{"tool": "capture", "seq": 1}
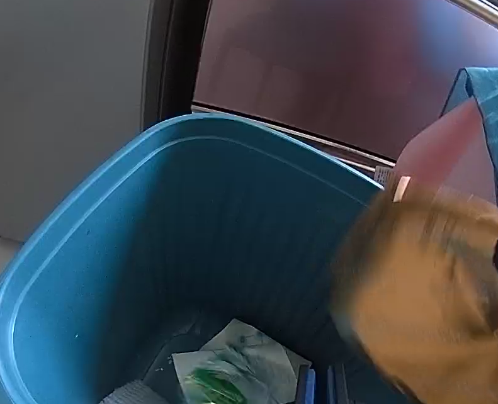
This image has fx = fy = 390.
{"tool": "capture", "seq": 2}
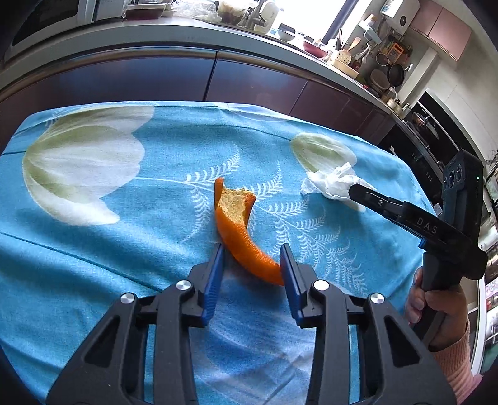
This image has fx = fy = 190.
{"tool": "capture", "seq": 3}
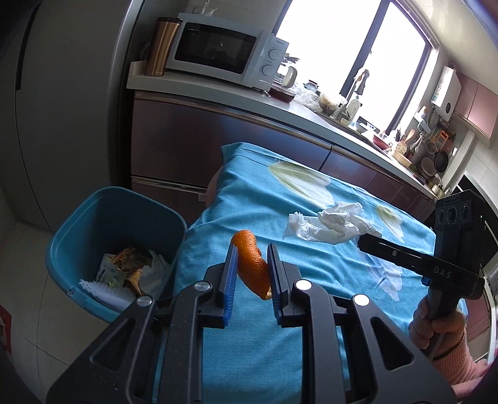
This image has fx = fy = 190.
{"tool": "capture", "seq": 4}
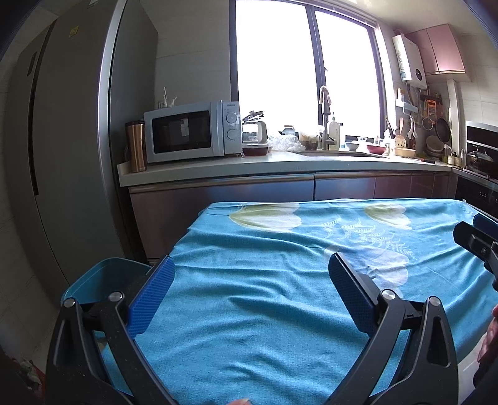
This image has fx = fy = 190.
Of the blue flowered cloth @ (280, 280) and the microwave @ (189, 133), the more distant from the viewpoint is the microwave.
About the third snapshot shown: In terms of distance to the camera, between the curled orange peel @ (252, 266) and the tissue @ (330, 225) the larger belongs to the tissue.
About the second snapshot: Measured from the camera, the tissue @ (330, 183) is 192 mm away.
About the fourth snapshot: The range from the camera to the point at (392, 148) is 1211 mm.
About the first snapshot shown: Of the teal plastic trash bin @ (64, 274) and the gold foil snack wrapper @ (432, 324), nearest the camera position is the gold foil snack wrapper.
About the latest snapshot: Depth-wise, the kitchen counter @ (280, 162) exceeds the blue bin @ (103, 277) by 366 mm.
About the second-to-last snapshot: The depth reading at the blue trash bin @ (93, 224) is 253 mm.
